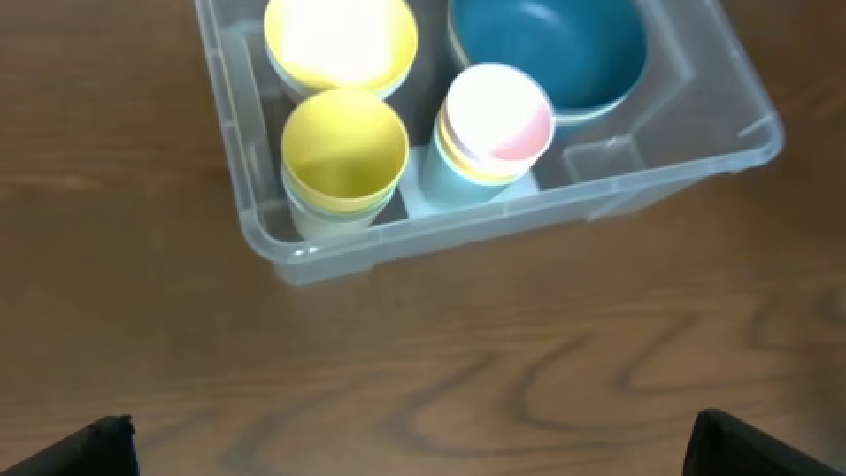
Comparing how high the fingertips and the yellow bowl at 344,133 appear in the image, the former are lower.
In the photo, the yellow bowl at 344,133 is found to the left of the gripper.
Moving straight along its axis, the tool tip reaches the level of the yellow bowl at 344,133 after 28 centimeters.
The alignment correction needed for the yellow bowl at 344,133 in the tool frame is 4 centimeters left and 3 centimeters down.
